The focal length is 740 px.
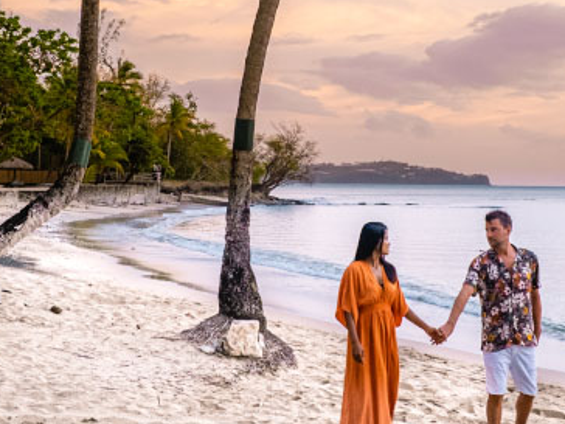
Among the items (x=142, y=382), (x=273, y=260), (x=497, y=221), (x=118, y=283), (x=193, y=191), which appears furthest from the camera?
(x=193, y=191)

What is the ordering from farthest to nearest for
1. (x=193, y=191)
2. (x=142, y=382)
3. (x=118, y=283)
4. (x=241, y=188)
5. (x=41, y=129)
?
(x=193, y=191) → (x=41, y=129) → (x=118, y=283) → (x=241, y=188) → (x=142, y=382)

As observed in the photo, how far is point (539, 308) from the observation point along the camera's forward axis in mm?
4937

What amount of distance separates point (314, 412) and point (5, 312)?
423cm

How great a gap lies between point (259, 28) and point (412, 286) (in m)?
12.4

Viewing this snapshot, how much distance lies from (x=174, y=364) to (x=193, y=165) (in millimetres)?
67752

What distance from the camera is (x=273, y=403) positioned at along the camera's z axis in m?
6.45

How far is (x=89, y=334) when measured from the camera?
833 cm

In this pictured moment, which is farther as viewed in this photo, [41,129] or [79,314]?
[41,129]

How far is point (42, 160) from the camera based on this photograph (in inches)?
2088

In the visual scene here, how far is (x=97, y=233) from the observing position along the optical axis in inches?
1058

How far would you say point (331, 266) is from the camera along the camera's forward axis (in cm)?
2372

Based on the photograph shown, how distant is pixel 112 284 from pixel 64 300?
2.46m

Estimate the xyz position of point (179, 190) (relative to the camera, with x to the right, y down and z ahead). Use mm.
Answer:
(-9481, -2013, 68186)

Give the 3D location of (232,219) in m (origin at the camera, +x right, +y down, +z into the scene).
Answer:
(-0.56, 0.09, 8.33)

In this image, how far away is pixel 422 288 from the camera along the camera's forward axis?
19317 millimetres

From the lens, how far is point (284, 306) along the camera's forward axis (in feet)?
44.8

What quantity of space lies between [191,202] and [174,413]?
61.0 meters

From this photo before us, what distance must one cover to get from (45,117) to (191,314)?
23.3 m

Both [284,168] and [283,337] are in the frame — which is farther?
[284,168]

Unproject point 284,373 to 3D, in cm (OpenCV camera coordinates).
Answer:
(2, 162, 751)

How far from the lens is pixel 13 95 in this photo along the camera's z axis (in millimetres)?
29426

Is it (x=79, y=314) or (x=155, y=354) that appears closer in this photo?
(x=155, y=354)
